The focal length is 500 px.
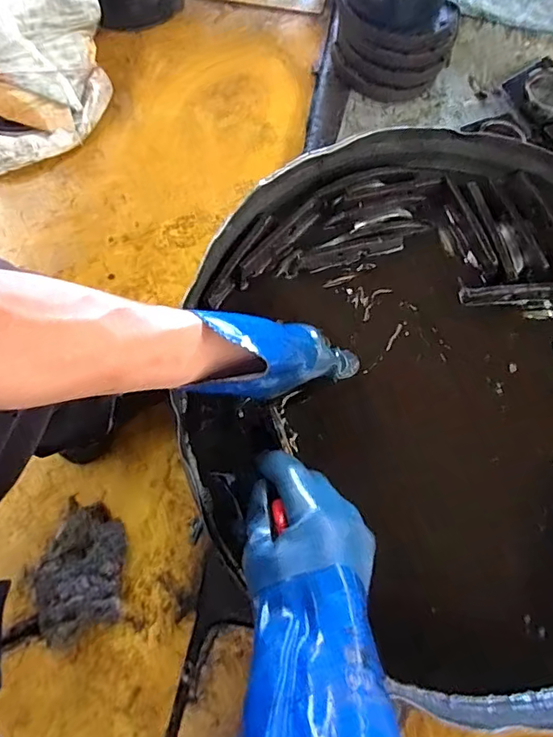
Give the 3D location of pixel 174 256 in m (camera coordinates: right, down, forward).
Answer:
(-0.202, -0.229, 0.983)

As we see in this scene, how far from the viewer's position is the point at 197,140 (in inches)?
42.55

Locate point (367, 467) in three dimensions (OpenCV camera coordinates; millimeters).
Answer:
(95, 98, 524)

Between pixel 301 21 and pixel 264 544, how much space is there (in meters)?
1.271

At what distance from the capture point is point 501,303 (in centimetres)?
56.2

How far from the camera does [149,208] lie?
1024 mm

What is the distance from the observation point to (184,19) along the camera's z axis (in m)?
1.177

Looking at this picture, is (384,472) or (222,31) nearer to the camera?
(384,472)

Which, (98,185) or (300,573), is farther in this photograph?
(98,185)

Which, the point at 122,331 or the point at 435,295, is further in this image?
the point at 435,295

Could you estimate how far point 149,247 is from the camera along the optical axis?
38.95 inches

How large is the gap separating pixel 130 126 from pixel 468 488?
1017mm

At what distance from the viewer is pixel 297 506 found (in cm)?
37.4

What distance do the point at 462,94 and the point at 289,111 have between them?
15.72 inches

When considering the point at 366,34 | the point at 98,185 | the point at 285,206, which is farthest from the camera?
the point at 98,185

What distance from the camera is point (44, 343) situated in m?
0.342

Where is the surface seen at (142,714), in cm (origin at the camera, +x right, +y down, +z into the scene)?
(-18.5, 47.6, 77.5)

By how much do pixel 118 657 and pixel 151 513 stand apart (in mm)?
197

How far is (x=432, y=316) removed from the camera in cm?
56.1

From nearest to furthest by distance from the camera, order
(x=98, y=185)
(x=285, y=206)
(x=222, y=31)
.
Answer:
(x=285, y=206), (x=98, y=185), (x=222, y=31)

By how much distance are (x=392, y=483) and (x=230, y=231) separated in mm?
323

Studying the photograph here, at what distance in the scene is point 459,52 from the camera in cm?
107.7

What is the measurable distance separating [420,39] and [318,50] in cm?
32.7
